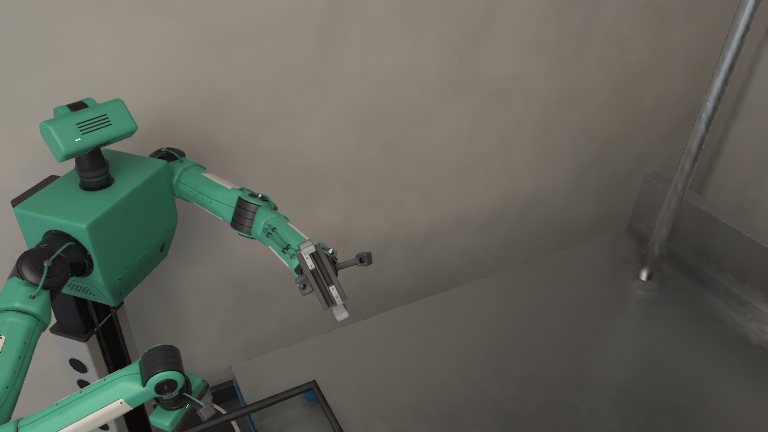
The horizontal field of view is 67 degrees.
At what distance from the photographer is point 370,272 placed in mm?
2734

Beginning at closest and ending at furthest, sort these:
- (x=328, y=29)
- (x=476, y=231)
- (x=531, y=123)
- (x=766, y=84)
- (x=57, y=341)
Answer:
(x=57, y=341), (x=328, y=29), (x=531, y=123), (x=476, y=231), (x=766, y=84)

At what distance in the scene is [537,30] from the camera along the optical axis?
8.024 ft

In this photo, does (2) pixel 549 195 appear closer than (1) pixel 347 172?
No

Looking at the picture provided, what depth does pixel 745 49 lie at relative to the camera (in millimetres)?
3251

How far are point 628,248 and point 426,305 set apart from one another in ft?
2.882

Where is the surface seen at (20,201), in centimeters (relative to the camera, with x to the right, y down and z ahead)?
(-91.7, -3.7, 146.2)

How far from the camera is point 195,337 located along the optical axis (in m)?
2.429

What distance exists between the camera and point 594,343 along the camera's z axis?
5.989ft

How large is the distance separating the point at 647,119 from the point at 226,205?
2.533 meters

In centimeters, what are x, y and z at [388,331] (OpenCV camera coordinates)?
(1.4, 36.5, 183.2)

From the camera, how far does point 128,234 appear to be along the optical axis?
144.4 centimetres

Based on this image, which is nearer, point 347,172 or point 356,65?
point 356,65

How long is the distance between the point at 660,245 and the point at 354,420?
47.52 inches

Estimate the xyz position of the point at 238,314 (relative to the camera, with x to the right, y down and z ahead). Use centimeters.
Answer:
(-62.1, 42.1, 247.6)

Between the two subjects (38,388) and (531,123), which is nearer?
(38,388)

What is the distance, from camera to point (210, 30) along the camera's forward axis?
1.806 metres

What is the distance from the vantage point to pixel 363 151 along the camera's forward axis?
234.0cm

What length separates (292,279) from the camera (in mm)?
2520

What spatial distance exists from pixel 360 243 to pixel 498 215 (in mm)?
794

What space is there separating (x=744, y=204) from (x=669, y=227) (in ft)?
6.885

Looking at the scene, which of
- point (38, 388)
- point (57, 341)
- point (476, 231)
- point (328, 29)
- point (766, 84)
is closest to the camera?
point (57, 341)

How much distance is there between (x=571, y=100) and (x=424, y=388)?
5.652ft
